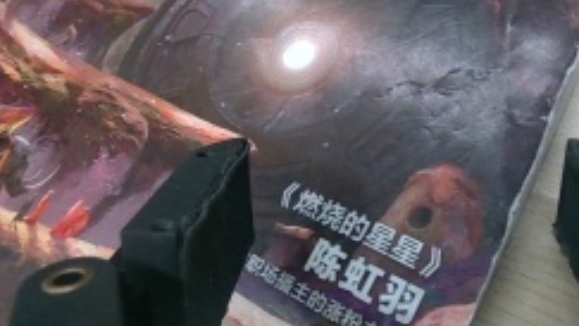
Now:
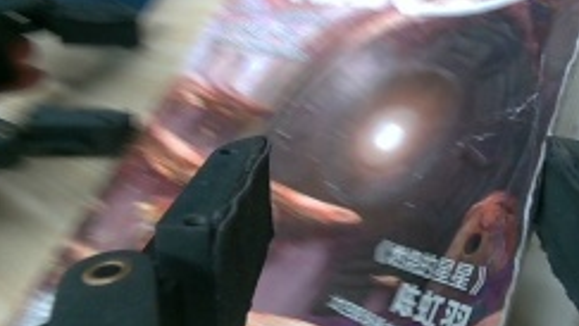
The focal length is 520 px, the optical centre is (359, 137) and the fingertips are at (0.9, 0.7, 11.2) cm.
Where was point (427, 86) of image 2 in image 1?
[348, 1]
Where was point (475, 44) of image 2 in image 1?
out of view
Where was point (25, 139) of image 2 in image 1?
out of view
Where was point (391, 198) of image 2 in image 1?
[298, 130]
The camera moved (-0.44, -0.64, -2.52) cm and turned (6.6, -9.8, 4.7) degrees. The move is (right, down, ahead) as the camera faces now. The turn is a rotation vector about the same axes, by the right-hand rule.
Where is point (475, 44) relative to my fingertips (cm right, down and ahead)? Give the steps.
Match in image 1: out of view, so can't triangulate
Depth by eye ≈ 16.9 cm
Right of the camera = (x − centre x) × depth ÷ focal length = (475 − 359) × 16.9 ÷ 520 = 3.8 cm
Down from the camera = (y − centre y) × depth ÷ focal length = (44 − 137) × 16.9 ÷ 520 = -3.0 cm
Offset = (right, down, depth) − fingertips = (3.8, -3.0, 16.9) − (0.9, 0.7, 11.2) = (2.9, -3.7, 5.7) cm
Between the fingers? no
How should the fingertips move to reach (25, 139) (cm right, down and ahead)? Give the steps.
Match in image 1: out of view, so can't triangulate
Depth by eye ≈ 20.2 cm
Right of the camera = (x − centre x) × depth ÷ focal length = (25 − 359) × 20.2 ÷ 520 = -13.0 cm
Down from the camera = (y − centre y) × depth ÷ focal length = (139 − 137) × 20.2 ÷ 520 = 0.1 cm
Offset = (right, down, depth) − fingertips = (-13.0, 0.1, 20.2) − (0.9, 0.7, 11.2) = (-13.9, -0.6, 9.0) cm
Between the fingers? no
